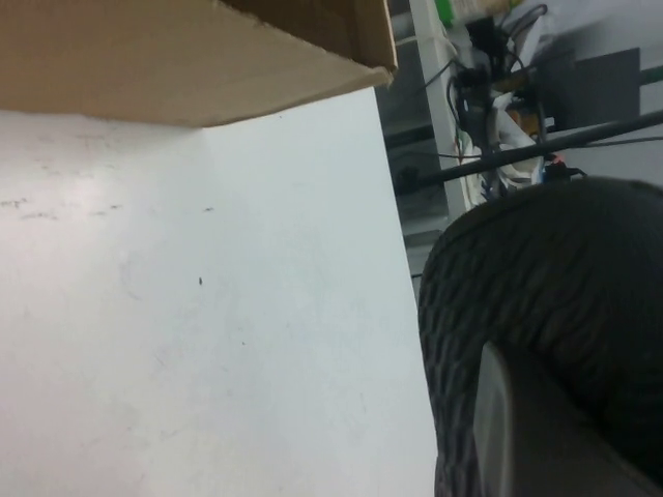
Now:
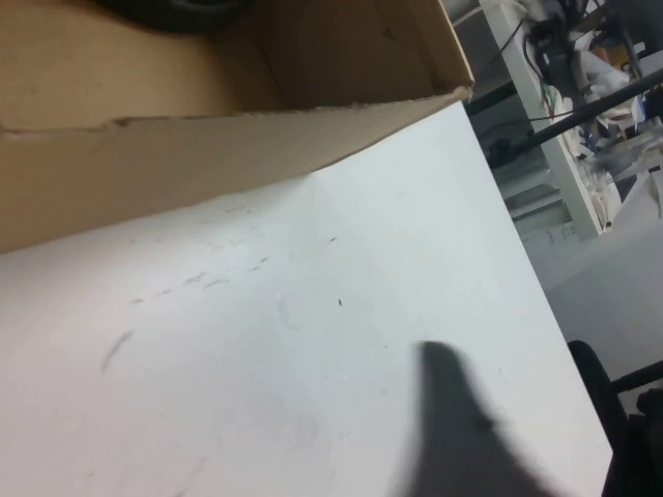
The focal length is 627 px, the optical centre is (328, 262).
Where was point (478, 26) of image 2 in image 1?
[409, 56]
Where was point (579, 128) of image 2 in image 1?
[482, 178]
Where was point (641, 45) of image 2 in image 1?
[552, 120]
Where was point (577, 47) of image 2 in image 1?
[495, 104]
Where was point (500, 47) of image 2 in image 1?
[426, 81]
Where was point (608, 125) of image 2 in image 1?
[508, 185]
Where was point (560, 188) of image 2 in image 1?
hidden
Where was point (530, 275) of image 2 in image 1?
[411, 307]
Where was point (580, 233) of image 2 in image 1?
hidden
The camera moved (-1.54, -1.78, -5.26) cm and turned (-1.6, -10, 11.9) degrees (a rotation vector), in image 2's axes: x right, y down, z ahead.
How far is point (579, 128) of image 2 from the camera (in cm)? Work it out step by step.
Match in image 1: (482, 178)
Lens distortion: small
Without the rotation = (482, 178) rotated by (1.6, 10, -11.9) degrees = (580, 111)
Shift in y = 111 − 128 = -17 px
Pixels from centre = 111 − 262 = -151 px
Depth = (focal length × move down − pixels from centre × move ahead) ÷ shift = (627 × (-1.78) − (-151) × (-5.26)) ÷ (-17) = (-1116.06 − 794.26) ÷ (-17) = -1910.32 ÷ (-17) = 112.4 cm
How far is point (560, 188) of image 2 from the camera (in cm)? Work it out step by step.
Match in image 1: hidden, so can't triangulate
Estimated depth ≈ 104.0 cm
